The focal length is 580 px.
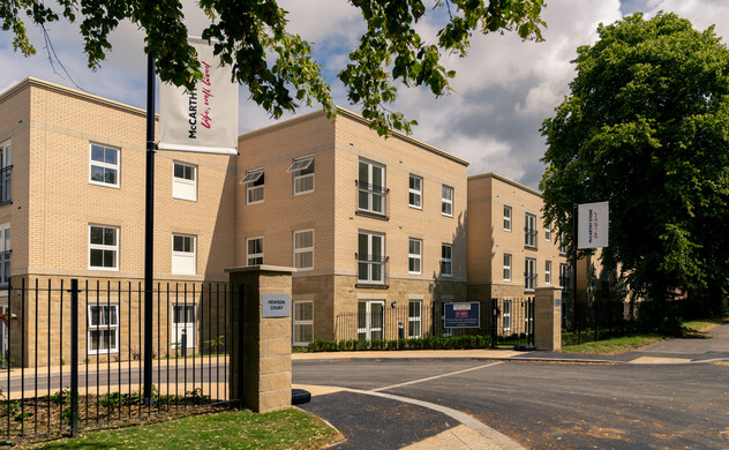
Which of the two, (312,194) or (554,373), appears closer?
(554,373)

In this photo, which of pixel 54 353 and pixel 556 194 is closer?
pixel 54 353

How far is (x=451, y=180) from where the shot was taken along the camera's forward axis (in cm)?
3082

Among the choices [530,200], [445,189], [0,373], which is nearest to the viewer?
[0,373]

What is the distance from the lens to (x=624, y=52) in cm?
2531

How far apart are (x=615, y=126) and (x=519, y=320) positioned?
13707 mm

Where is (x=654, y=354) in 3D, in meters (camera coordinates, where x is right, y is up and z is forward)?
(9.11, -4.08, 18.29)

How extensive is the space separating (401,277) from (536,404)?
54.8 feet

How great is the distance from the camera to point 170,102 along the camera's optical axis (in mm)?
10006

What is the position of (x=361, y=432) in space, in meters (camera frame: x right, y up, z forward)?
(-0.04, -2.69, 7.52)

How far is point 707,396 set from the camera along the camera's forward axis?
35.4 feet

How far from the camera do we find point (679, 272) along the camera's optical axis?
76.6ft

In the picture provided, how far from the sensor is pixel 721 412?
30.7 ft

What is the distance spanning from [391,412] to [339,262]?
48.3ft

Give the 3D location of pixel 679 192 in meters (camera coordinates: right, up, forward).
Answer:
(12.28, 1.28, 22.69)

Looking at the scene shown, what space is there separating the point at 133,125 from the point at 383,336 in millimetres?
13405

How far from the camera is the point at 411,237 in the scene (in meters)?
27.4

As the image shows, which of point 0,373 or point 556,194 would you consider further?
point 556,194

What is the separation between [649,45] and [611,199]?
264 inches

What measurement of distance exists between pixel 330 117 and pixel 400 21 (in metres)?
1.91

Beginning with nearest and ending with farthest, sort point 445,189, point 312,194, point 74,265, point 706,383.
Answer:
point 706,383, point 74,265, point 312,194, point 445,189

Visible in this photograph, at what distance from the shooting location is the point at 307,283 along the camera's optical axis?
2394cm

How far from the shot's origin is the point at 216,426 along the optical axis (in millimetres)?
7379
